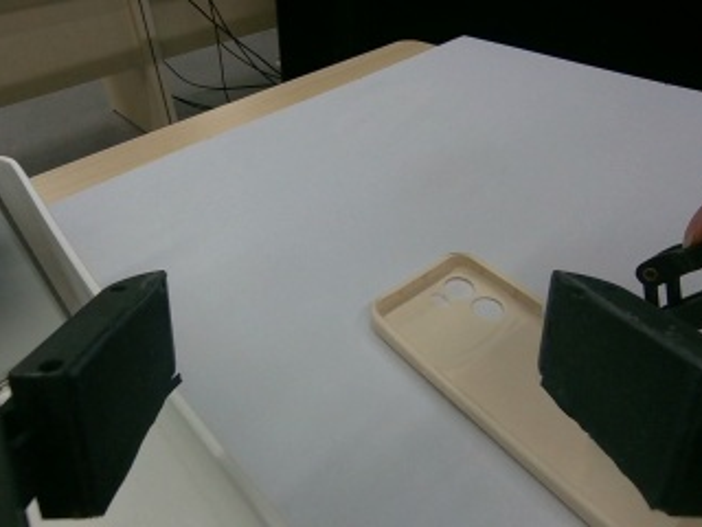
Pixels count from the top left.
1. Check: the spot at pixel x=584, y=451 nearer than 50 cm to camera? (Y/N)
Y.
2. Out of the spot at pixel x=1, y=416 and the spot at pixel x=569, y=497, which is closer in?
The spot at pixel x=1, y=416.
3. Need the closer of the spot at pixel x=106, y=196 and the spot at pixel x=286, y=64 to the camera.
The spot at pixel x=106, y=196.
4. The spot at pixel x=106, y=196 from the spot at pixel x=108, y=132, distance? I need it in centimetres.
178.8 cm.
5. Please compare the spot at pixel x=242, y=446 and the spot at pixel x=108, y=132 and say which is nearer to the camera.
The spot at pixel x=242, y=446.
